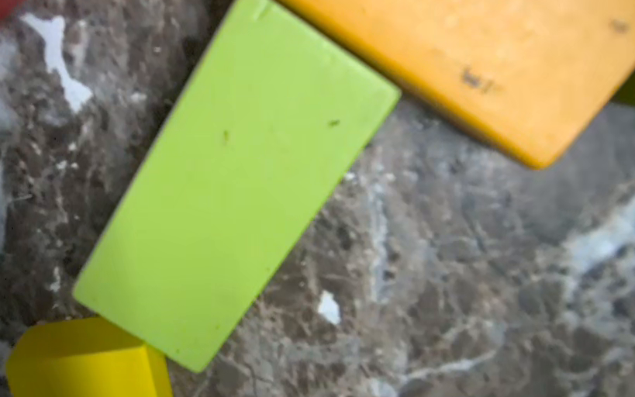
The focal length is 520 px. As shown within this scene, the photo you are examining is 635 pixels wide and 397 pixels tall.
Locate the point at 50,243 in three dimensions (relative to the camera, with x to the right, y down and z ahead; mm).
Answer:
(-56, 9, 101)

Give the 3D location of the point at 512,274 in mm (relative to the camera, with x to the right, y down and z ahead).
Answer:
(36, 14, 118)

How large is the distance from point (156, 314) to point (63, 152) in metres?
0.036

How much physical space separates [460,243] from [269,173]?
1.78 inches

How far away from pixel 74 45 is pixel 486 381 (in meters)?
0.108

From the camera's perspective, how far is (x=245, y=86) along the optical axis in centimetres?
8.5

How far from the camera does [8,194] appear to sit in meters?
0.096

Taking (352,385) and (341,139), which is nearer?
(341,139)

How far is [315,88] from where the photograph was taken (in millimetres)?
87

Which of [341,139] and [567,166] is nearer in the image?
[341,139]

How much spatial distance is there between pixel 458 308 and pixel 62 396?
83 millimetres

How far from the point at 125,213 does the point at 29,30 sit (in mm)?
38

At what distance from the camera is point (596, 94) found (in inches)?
3.69

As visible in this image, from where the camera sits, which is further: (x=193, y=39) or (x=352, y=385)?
(x=352, y=385)

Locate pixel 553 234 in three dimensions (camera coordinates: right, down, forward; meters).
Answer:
(0.043, 0.007, 0.117)

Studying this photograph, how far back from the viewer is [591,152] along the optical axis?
0.372 feet

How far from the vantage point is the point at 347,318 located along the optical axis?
0.381 feet

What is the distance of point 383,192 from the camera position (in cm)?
10.9

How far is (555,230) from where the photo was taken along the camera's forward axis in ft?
0.384

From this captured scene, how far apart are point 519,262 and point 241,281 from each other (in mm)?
57

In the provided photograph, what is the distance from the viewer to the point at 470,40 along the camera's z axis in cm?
8.8
